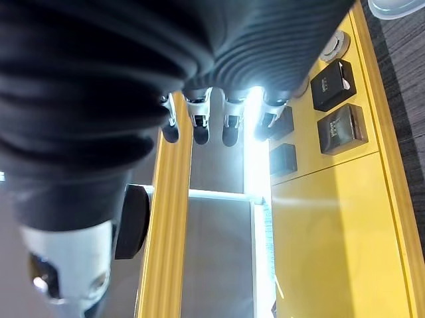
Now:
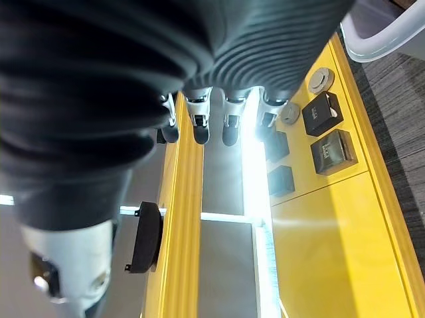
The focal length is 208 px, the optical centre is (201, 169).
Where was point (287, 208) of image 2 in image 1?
[287, 188]
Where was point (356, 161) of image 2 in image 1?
[367, 141]
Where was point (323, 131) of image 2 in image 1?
[333, 105]
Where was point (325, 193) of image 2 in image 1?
[328, 174]
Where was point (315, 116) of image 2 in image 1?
[324, 89]
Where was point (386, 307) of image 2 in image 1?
[382, 293]
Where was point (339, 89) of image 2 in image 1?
[355, 56]
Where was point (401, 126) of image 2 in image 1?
[419, 102]
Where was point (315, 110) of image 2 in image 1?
[325, 82]
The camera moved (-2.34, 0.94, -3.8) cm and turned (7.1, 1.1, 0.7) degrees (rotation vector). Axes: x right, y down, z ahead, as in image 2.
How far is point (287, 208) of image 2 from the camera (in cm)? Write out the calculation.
Match in image 1: (287, 188)
Lens distortion: small
With the camera's turn undone = (287, 188) rotated by (-7.1, -1.1, -0.7) degrees = (284, 213)
Disparity in y = 213 - 208 = 5 px, too small to triangulate
Estimated depth ≈ 75.9 cm
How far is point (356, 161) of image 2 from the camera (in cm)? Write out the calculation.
Match in image 1: (367, 141)
Lens distortion: small
With the camera's turn undone = (367, 141) rotated by (-7.1, -1.1, -0.7) degrees = (359, 165)
Disparity in y = 165 - 161 = 4 px, too small to triangulate
Estimated depth ≈ 53.6 cm
